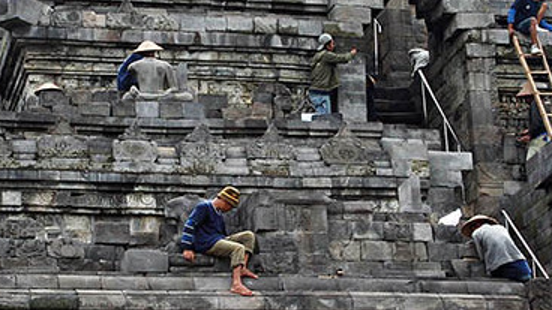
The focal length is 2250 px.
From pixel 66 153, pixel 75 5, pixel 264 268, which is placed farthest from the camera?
pixel 75 5

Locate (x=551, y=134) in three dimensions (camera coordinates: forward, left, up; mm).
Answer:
(37791, -4607, 353)

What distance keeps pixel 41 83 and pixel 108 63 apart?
129cm

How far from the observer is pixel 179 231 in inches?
1193

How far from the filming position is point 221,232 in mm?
27970

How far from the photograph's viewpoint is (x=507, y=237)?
29320 mm

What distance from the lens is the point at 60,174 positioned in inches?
1288

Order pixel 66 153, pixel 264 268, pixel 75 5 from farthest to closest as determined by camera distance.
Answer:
pixel 75 5, pixel 66 153, pixel 264 268

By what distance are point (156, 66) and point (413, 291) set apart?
956cm

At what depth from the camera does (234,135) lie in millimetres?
34903

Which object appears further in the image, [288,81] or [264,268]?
[288,81]

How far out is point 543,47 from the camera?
4039 cm

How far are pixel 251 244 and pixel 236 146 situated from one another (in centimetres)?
626

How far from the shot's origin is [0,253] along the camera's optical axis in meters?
27.6

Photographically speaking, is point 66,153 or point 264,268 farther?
point 66,153

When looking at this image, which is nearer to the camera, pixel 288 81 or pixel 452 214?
pixel 452 214

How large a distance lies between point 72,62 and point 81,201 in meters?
6.31

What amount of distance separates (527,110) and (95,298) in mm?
15027

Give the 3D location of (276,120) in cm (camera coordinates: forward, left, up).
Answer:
(3545, -1, 54)

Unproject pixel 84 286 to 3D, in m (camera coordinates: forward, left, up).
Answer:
(26.85, 2.28, -1.58)

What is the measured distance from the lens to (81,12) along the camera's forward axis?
38976mm

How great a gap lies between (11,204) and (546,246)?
8101 mm

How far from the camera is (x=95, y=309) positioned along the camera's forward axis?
2664 cm
